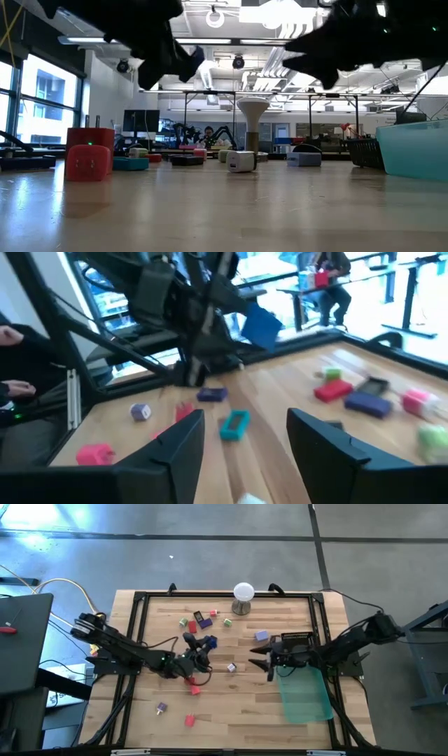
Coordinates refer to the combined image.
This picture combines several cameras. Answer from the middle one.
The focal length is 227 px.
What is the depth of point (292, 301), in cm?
262.7
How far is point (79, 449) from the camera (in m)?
0.437
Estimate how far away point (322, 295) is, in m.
2.960
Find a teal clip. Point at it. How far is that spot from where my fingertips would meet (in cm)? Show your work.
Where the fingertips would meet: pixel (250, 416), depth ≈ 10.9 cm
Teal clip: pixel (234, 425), depth ≈ 38.5 cm
Ahead = object depth − fingertip depth = 38.5 − 10.9 = 27.6 cm
Right of the fingertips ≈ 0.0 cm
Down from the fingertips ≈ 6.4 cm
Total distance = √(ahead² + right² + down²) = √(27.6² + 0.0² + 6.4²) = 28.3 cm
